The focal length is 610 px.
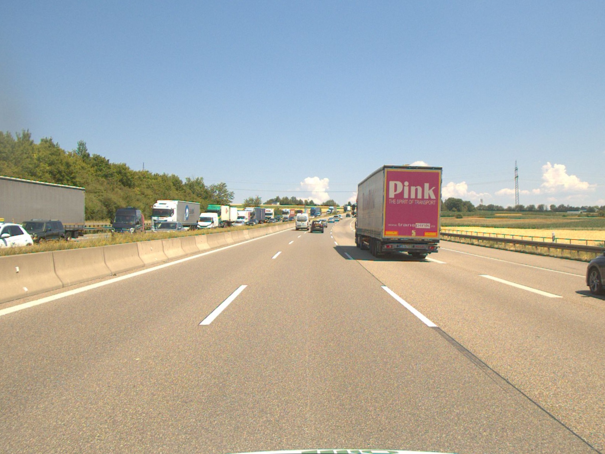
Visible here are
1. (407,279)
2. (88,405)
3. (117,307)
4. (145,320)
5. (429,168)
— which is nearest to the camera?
(88,405)

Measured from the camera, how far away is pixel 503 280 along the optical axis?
1758cm

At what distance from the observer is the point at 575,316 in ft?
35.0

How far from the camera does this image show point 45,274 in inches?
543

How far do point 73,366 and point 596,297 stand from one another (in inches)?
452

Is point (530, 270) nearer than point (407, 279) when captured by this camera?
No

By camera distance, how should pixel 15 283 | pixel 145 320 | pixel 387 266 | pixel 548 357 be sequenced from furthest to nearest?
pixel 387 266 → pixel 15 283 → pixel 145 320 → pixel 548 357

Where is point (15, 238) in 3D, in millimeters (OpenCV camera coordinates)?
(-10382, 404, 22392)

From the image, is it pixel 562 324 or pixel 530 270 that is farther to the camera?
pixel 530 270

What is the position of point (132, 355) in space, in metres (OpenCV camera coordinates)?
(-1.99, 1.43, 7.18)

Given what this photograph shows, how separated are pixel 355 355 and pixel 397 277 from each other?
1128cm

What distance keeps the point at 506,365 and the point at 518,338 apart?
1.91 meters

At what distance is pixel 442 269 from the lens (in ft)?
72.6

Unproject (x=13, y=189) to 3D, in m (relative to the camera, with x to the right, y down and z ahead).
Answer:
(-17.46, -2.16, 37.26)

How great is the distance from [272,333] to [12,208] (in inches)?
1315

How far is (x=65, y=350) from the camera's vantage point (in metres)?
7.45

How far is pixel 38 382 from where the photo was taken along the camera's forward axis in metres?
5.90

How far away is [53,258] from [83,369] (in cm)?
858

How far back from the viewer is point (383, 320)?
32.7ft

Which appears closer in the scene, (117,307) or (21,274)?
(117,307)

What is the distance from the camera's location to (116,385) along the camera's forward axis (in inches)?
232

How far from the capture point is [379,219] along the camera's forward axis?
28324mm

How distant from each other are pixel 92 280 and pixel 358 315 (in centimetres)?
868
